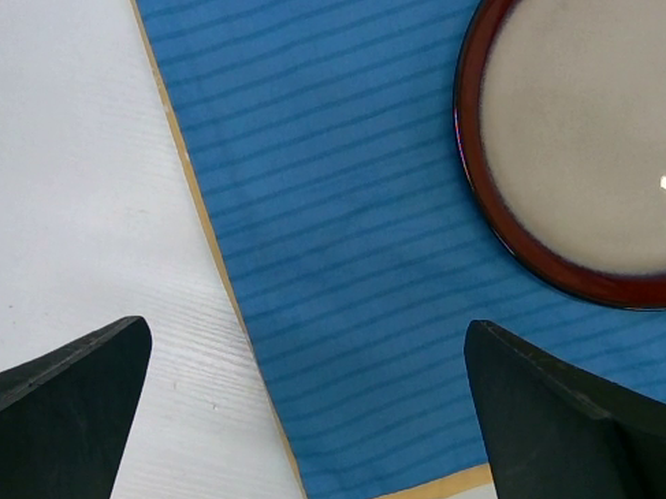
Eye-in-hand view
Euclidean the mat near (346, 205)–the plate near (618, 110) ... 149 mm
depth at the spot at (532, 110) ... 277 mm
camera-to-plate near (618, 110) distance ... 278 mm
the mat near (346, 205) depth estimate ... 281 mm
depth reading for the spot at (222, 429) ... 292 mm
camera depth of the spot at (420, 309) ... 284 mm
